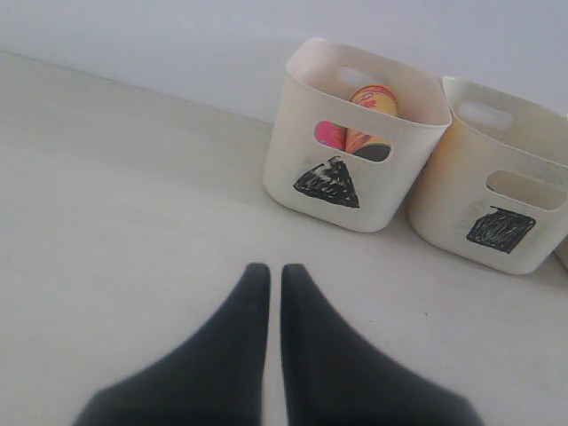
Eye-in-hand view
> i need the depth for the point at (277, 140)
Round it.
I'd say 46 cm.
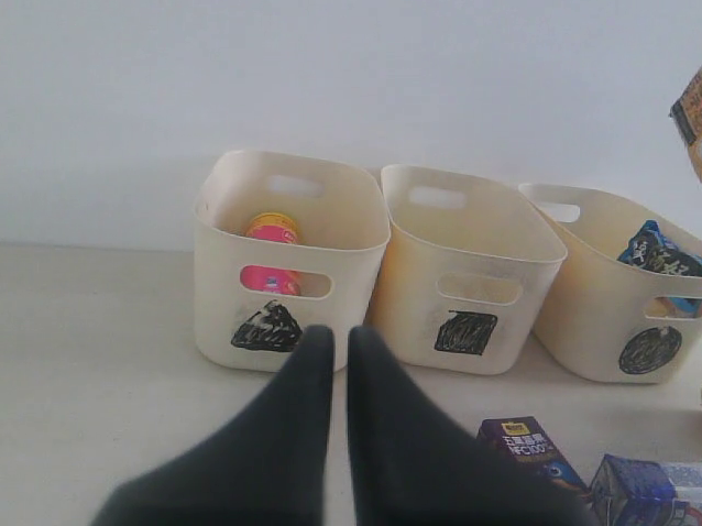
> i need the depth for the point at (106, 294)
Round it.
I'd say 57 cm.
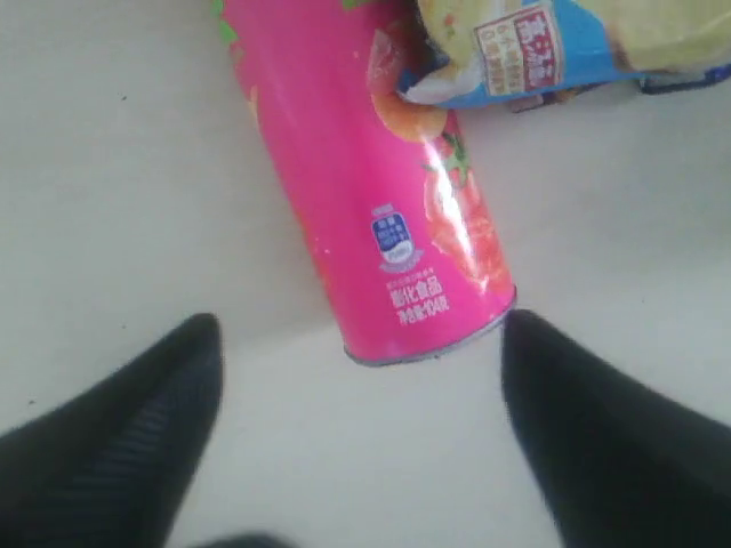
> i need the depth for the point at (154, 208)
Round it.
I'd say 22 cm.
